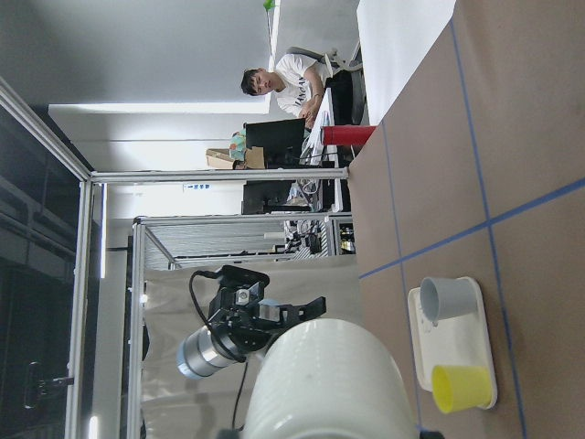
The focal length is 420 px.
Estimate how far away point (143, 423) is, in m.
1.84
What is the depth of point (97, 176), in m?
1.44
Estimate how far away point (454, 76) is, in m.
0.80
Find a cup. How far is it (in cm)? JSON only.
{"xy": [462, 388], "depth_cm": 67.9}
